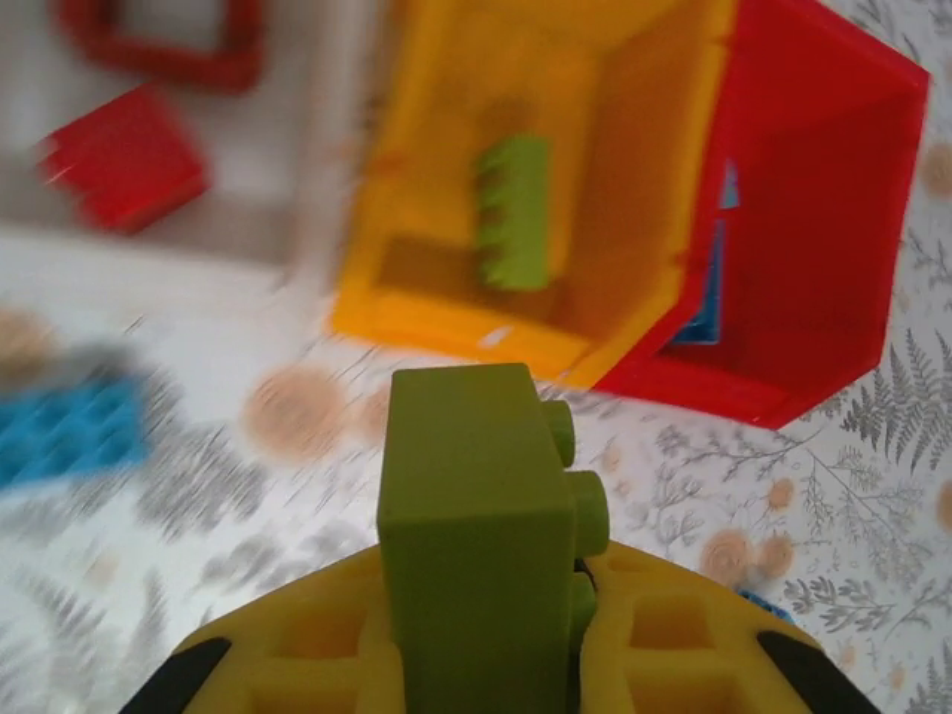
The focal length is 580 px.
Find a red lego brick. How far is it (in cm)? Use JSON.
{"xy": [130, 164], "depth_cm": 18.9}
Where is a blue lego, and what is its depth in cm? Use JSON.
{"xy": [78, 430], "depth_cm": 20.0}
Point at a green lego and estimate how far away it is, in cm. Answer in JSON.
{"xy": [487, 521], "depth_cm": 5.7}
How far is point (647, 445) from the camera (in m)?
0.315
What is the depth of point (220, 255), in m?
0.232
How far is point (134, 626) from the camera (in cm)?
22.8
